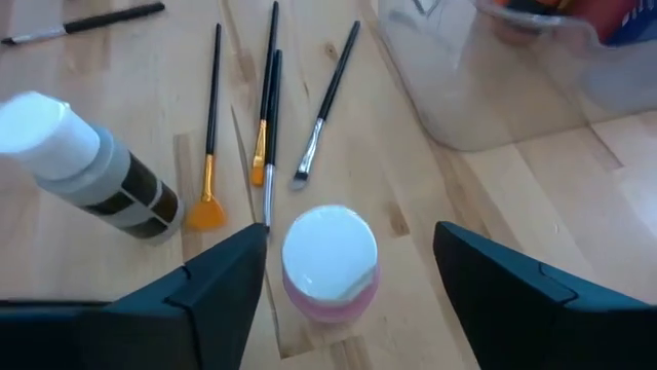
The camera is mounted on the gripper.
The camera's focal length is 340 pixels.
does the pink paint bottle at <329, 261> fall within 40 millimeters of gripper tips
yes
